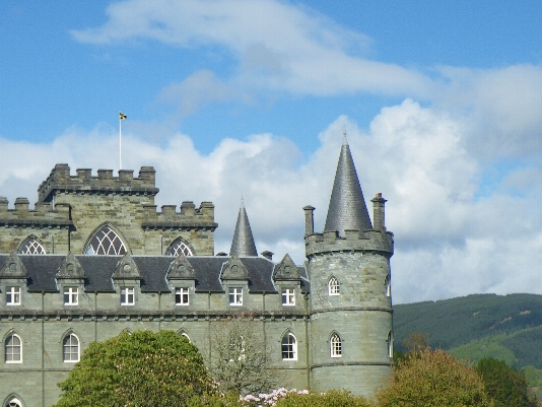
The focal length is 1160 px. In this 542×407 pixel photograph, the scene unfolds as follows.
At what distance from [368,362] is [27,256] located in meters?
18.0

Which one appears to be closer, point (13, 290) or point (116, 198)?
point (13, 290)

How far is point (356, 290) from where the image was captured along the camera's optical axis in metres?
56.2

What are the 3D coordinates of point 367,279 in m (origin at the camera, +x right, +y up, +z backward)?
(4.69, -3.69, -56.15)

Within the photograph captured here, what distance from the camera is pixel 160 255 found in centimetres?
6207

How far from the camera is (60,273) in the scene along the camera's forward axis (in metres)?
56.3

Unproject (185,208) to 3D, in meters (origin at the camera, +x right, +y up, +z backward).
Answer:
(-4.92, -0.29, -66.34)

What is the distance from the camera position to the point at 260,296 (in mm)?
58192

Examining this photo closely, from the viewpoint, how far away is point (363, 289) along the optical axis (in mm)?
56181

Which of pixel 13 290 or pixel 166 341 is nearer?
pixel 166 341

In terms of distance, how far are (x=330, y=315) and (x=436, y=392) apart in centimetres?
1585

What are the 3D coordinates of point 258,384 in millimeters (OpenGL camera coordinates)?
(-604, -8654, -55152)

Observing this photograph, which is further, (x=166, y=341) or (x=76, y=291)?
(x=76, y=291)

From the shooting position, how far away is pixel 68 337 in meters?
55.9

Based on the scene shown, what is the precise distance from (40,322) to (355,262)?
15.6 m

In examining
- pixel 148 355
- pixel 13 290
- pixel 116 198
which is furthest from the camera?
pixel 116 198

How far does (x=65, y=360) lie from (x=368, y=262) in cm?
1548

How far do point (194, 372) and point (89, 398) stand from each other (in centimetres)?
432

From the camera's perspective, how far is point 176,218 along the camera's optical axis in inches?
2593

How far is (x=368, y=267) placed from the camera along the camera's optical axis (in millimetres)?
56234

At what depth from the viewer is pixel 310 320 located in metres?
57.8

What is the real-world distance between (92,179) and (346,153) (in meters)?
16.6

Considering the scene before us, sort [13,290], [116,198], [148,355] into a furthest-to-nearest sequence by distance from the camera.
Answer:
[116,198]
[13,290]
[148,355]
